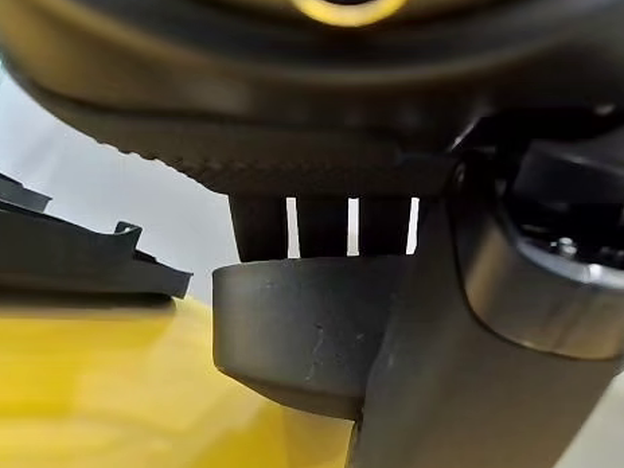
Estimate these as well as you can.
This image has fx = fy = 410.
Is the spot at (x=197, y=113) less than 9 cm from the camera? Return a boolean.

true

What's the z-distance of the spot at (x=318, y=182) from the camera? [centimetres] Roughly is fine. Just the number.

7

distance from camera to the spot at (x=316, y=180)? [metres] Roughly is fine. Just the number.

0.07

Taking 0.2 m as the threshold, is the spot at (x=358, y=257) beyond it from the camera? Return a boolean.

false

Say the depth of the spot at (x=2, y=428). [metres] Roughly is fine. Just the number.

0.11

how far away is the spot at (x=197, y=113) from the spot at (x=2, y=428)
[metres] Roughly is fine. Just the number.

0.11

